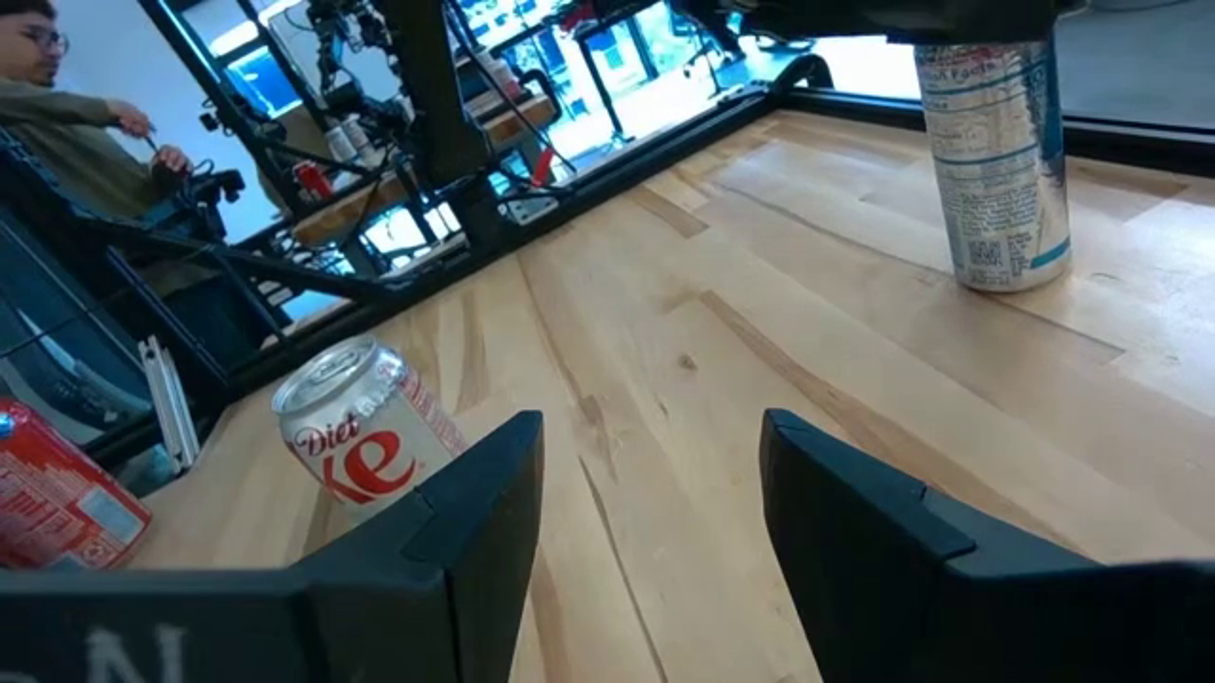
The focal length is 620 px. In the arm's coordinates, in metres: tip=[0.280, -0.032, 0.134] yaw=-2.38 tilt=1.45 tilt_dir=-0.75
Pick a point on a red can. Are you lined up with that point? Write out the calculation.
Red can: pixel (73, 520)
Going straight down, the gripper lands: below the image
Offset right in the image ≈ -0.381 m
Offset up in the image ≈ 0.180 m
Image right, in the arm's axes = (cos(yaw), sin(yaw)) = (cos(-2.38), sin(-2.38)) = (-0.724, -0.690)
Image up, in the arm's axes = (-sin(yaw), cos(yaw)) = (0.690, -0.724)
Move = offset right · image right + offset up · image up = -0.381 · (-0.724, -0.690) + 0.180 · (0.690, -0.724) = (0.400, 0.133) m
New position = tip + move = (0.280, -0.032) + (0.400, 0.133) = (0.680, 0.101) m
Length of the move = √(0.400² + 0.133²) = 0.422 m
Lined up (within 0.02 m)? 0.422 ≥ 0.02, so no
